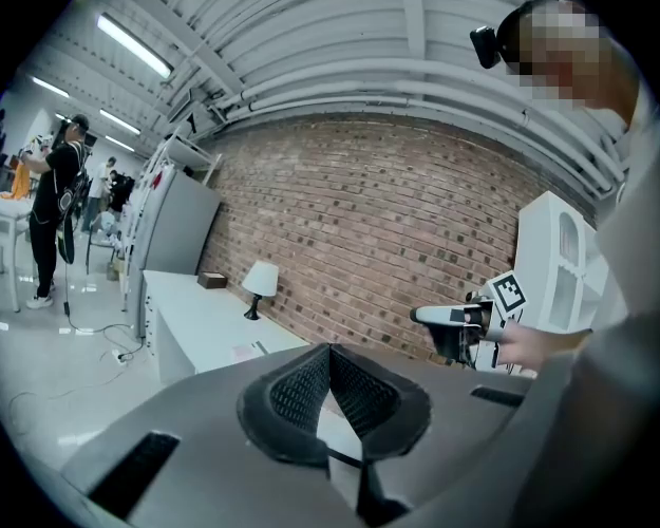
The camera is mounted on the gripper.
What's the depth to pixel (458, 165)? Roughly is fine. Looking through the camera, pixel (458, 165) is about 77 cm away.
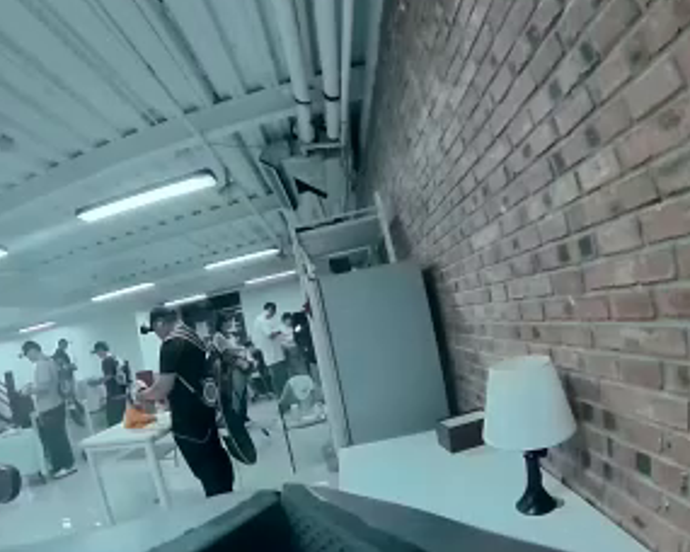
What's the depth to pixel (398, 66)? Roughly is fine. Looking through the camera, pixel (398, 66) is about 153 cm away.
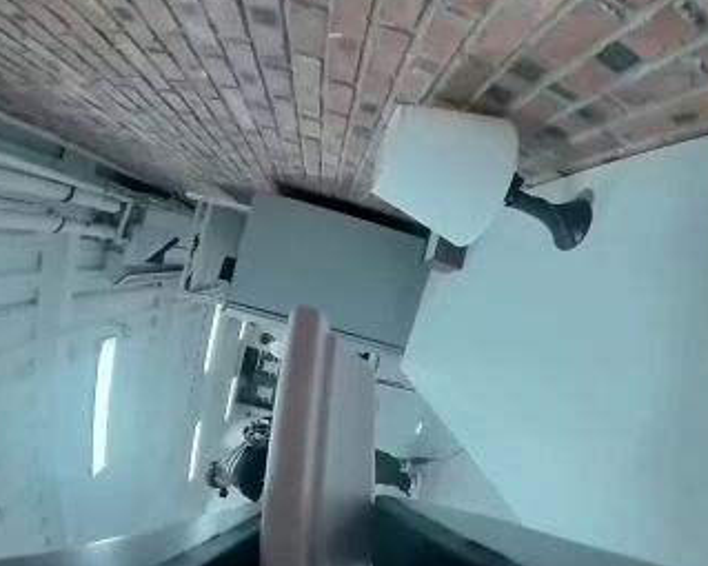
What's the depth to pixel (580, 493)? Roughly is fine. Looking through the camera, pixel (580, 493) is about 35 cm away.
